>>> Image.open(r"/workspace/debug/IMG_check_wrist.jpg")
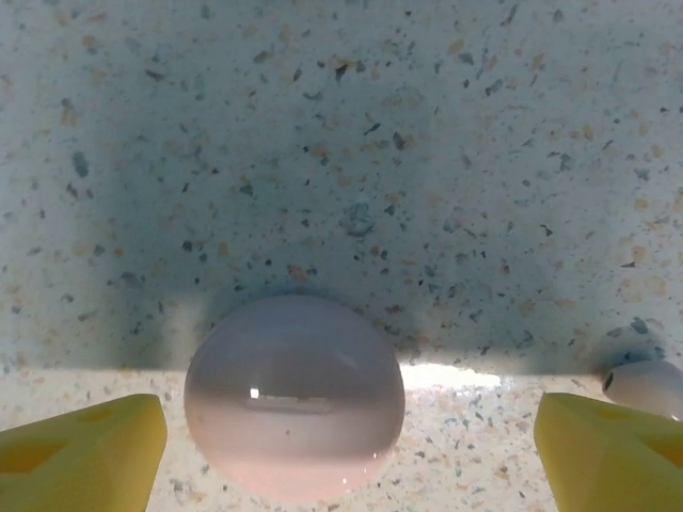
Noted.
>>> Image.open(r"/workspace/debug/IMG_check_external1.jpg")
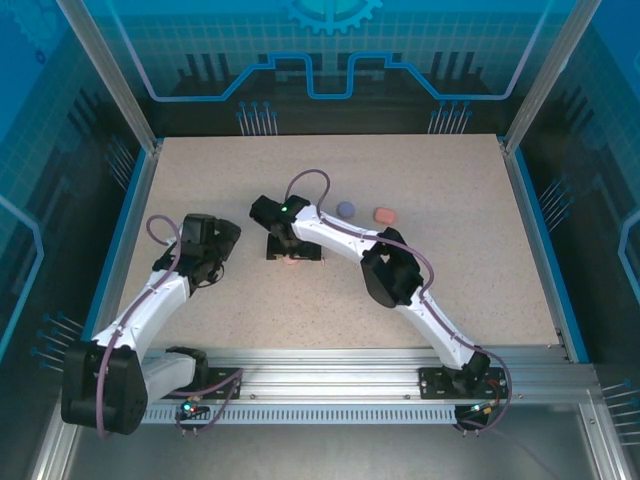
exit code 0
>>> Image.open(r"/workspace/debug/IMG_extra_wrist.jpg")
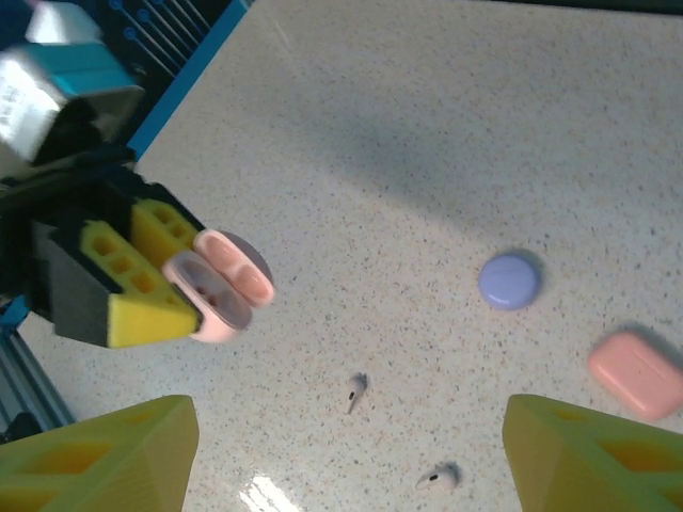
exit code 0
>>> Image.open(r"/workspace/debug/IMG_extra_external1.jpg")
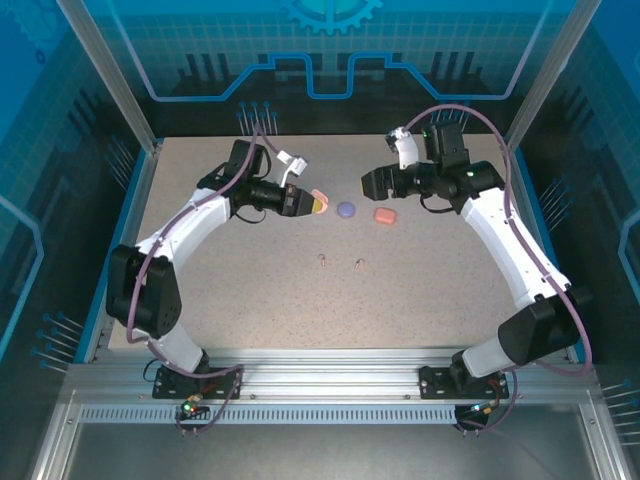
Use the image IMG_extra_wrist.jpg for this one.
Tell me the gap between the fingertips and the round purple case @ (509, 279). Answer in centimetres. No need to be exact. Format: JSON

{"result_cm": 29}

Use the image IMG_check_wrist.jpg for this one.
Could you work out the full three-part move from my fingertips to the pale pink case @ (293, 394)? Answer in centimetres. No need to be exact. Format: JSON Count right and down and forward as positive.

{"right_cm": -1, "down_cm": -1, "forward_cm": 0}

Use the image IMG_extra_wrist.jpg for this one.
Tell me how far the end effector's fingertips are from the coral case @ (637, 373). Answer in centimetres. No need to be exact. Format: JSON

{"result_cm": 29}

